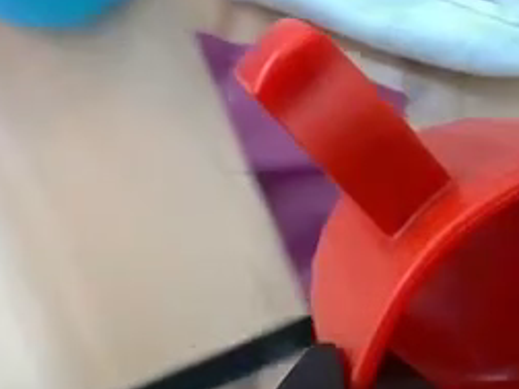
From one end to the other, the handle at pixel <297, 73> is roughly three centimetres.
